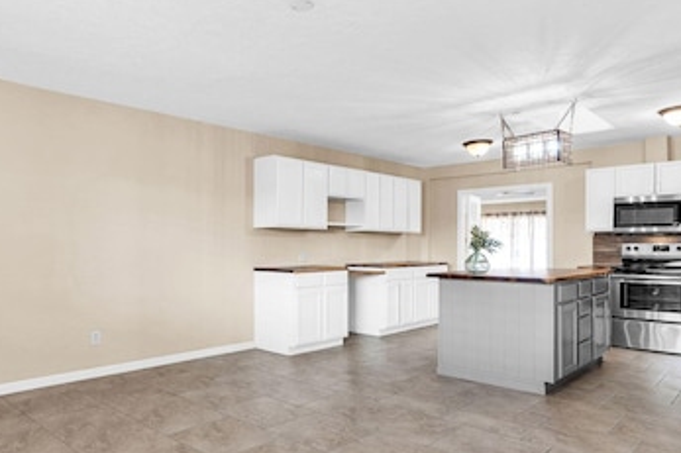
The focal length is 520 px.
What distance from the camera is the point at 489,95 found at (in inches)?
189

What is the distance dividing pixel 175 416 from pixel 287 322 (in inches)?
87.3

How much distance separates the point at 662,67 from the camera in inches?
167

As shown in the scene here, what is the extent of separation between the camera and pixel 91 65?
366 cm

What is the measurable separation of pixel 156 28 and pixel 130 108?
1851 millimetres

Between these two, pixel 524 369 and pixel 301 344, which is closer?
pixel 524 369

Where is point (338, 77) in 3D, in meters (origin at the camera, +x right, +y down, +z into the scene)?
(-0.05, -1.19, 4.25)

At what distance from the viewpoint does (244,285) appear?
19.0 feet

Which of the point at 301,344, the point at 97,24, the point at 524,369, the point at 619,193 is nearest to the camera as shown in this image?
the point at 97,24

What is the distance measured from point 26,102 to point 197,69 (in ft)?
4.92

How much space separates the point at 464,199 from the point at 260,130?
397cm

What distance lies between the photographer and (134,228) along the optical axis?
4714 millimetres

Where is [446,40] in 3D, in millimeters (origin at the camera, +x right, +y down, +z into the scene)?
(652, -1209, 3568)

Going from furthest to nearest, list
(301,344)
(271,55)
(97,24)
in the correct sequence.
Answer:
(301,344), (271,55), (97,24)

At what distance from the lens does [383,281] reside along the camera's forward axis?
681cm

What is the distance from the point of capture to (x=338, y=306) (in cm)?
607

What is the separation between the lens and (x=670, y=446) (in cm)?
332

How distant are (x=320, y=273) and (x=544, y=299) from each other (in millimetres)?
2313

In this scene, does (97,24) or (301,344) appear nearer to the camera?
(97,24)

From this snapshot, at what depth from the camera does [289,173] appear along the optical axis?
5.95m

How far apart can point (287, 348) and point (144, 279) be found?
1711 mm

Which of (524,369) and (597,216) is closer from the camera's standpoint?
(524,369)

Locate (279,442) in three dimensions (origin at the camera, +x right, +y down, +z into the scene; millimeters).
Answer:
(-385, 1305, 3038)
